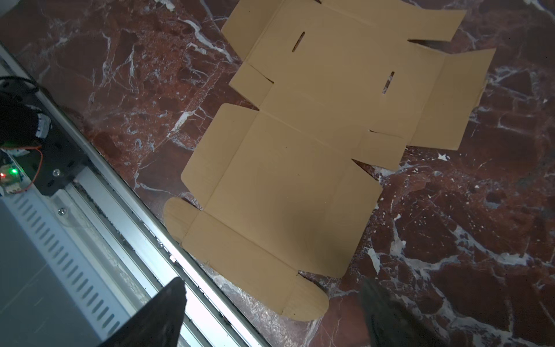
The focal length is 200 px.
How far in the gripper's pointing direction does the cardboard at pixel (353, 93) lie beyond the fingertips? No need to be exact.
Answer:
About 241 millimetres.
The cardboard at pixel (353, 93), left or right of the fingertips, and how much? No need to be exact.
Answer:
125 millimetres to the right to line up with the cardboard at pixel (353, 93).
Determine the vertical component, in the gripper camera image, of the cardboard at pixel (353, 93)'s offset from the gripper's pointing line. No need to be exact.
Answer:
Jog 59 millimetres up.
